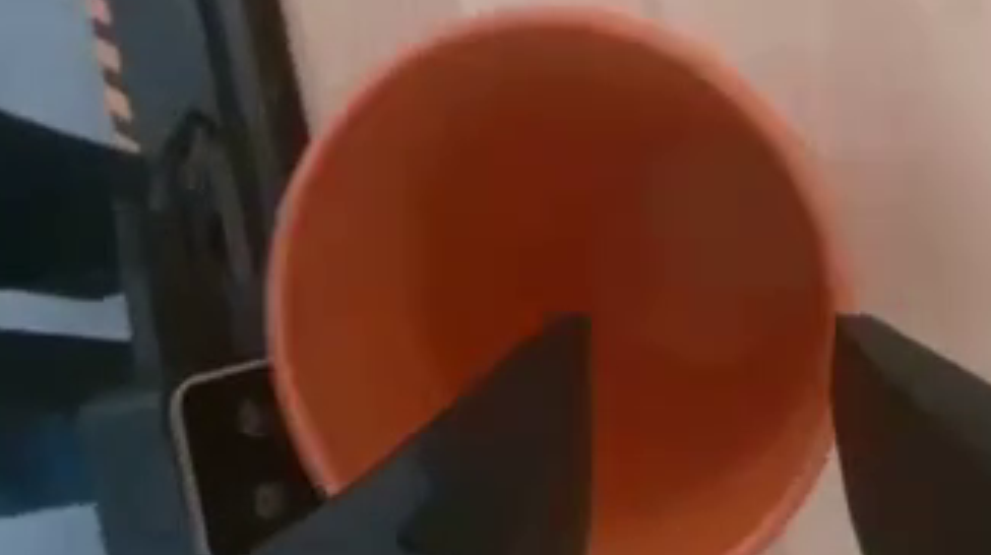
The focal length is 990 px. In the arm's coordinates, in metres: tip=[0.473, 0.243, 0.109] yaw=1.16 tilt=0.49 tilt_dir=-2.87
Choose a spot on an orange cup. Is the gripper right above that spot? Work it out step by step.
Orange cup: pixel (556, 172)
Going straight down, the gripper lands at: (841, 298)
Error right in the picture ≈ -0.036 m
Error up in the picture ≈ 0.023 m
Picture right, in the arm's axes = (cos(yaw), sin(yaw)) = (cos(1.16), sin(1.16)) = (0.399, 0.917)
Picture up, in the arm's axes = (-sin(yaw), cos(yaw)) = (-0.917, 0.399)
Move = error right × picture right + error up × picture up = -0.036 × (0.399, 0.917) + 0.023 × (-0.917, 0.399) = (-0.035, -0.024) m
New position = tip + move = (0.473, 0.243) + (-0.035, -0.024) = (0.438, 0.219) m
Distance to move = √((-0.035)² + (-0.024)²) = 0.042 m
Lined up (within 0.02 m)? 0.042 ≥ 0.02, so no
